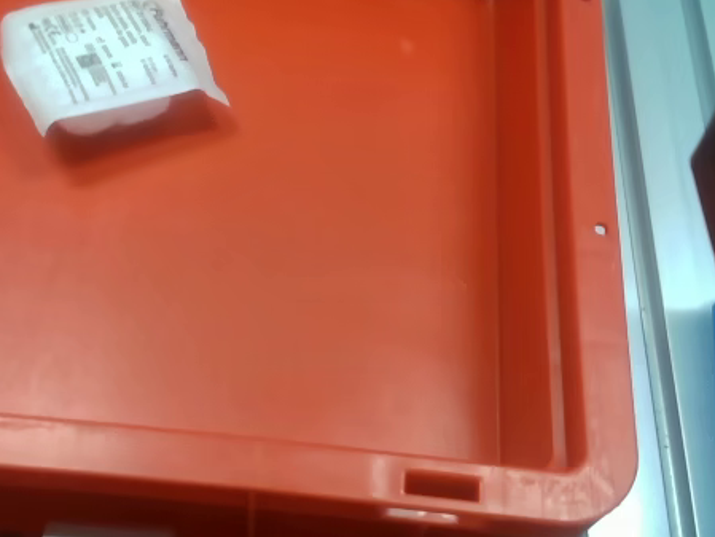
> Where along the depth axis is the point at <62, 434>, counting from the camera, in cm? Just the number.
26.9
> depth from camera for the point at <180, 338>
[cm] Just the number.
37.1
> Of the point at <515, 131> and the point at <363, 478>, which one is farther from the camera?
point at <515, 131>
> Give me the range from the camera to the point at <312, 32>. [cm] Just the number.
45.6
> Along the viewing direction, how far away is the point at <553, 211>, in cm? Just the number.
34.1
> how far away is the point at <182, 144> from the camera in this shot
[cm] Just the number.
41.6
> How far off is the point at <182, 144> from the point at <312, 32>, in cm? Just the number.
8.7
